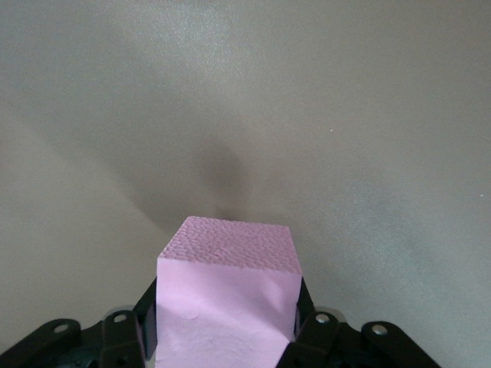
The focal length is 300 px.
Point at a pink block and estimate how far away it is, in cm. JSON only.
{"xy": [229, 275], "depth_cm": 12.3}
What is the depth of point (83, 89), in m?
0.218
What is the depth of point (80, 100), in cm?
22.0
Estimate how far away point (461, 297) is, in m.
0.250
